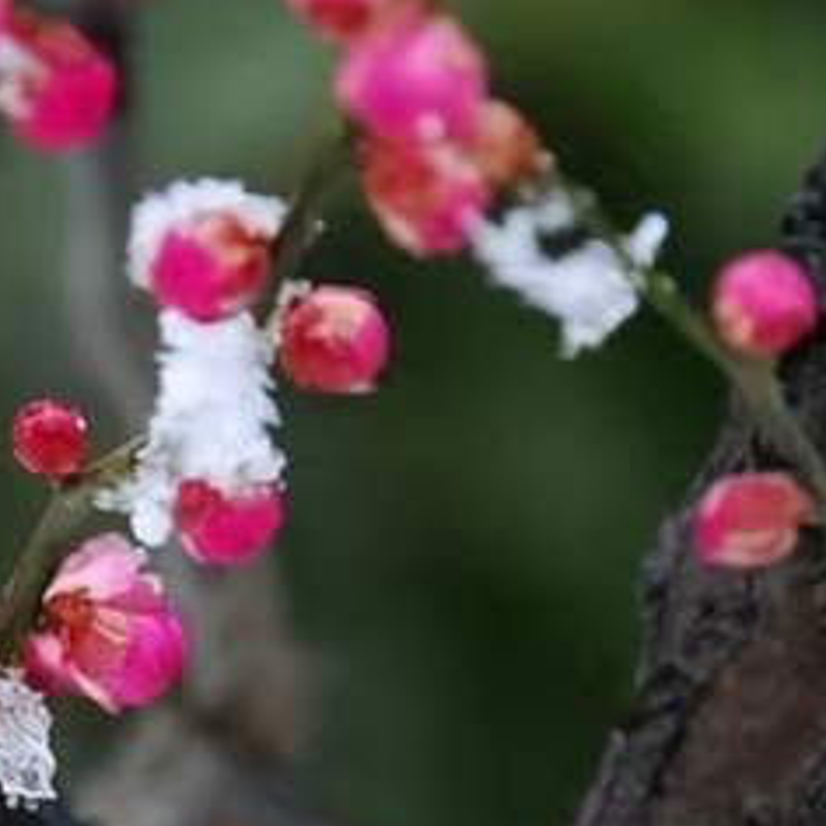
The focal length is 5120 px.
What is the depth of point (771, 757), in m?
0.34
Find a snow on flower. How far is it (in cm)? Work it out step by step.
Pixel: (201, 421)
Opposite edges: (145, 544), (250, 316)
Size in pixels = √((250 − 145)² + (544 − 316)²) = 251 px
True size ≈ 1.5 cm
Depth = focal length × true size / size in pixels = 5120 × 1.5 / 251 = 30.6 cm
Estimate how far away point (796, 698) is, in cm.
33.8
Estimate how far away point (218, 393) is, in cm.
30.9
